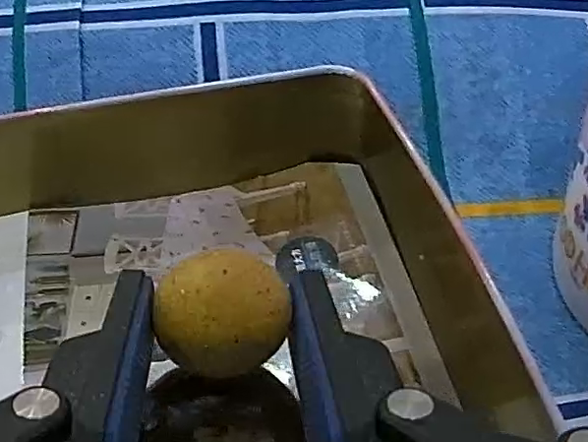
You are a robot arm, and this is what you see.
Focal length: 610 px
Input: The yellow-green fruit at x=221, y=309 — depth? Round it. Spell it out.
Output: Eleven centimetres.
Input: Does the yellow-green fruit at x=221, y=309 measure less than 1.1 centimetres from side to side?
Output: No.
